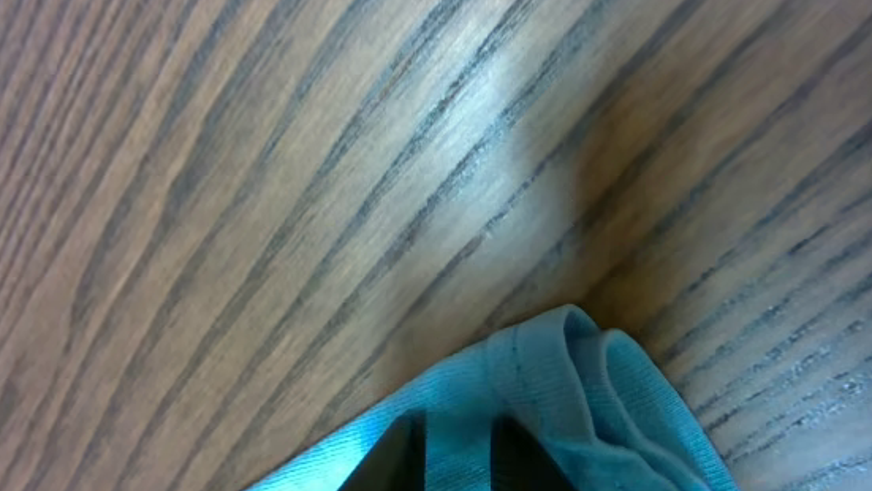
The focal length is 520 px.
Aligning the TCP with the blue fabric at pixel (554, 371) requires a shift to the right.
Relative to where the jaws point in the wrist view, the blue fabric is 1.7 cm up.
From the lens, the blue fabric is about 8.7 cm away.
